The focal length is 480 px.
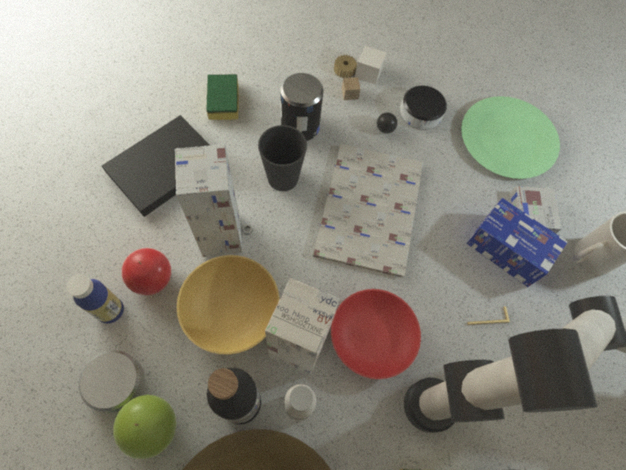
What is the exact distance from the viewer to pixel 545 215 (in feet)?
2.77

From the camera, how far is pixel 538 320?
794 mm

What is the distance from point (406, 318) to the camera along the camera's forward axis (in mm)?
766

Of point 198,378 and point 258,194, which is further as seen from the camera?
point 258,194

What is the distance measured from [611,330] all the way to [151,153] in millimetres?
750

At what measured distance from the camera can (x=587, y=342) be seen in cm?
47.2

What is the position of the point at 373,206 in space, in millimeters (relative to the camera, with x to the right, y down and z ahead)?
(107, -50, 853)

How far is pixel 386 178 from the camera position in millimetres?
878

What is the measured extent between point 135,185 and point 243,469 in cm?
48.8

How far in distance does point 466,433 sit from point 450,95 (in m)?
0.63

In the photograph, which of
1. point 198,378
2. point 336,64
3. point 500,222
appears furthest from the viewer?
point 336,64

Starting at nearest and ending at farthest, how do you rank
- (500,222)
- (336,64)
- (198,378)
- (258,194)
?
(198,378), (500,222), (258,194), (336,64)

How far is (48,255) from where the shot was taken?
2.615ft

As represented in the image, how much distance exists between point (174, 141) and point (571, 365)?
719 mm

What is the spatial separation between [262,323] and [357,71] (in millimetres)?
535

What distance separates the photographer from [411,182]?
877mm

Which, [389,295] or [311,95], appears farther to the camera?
[311,95]

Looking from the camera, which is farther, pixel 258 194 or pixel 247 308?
pixel 258 194

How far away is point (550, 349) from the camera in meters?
0.40

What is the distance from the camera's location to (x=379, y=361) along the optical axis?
749 mm

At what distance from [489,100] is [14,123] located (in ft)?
2.98

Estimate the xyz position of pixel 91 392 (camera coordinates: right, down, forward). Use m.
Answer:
(-0.311, 0.222, 0.681)

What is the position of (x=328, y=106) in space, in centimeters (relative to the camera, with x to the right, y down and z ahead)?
(3.0, -25.1, 95.0)
